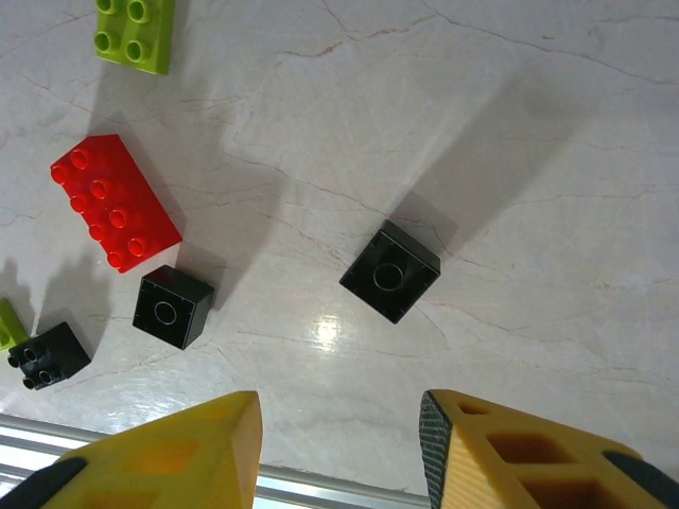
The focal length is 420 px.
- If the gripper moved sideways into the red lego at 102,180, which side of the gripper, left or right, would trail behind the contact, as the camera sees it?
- right
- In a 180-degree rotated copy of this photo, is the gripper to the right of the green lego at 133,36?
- no
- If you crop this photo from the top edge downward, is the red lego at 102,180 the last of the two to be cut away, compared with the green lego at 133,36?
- yes
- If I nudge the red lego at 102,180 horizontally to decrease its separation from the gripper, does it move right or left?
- right
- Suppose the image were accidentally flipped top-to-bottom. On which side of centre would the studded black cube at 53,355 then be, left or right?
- left
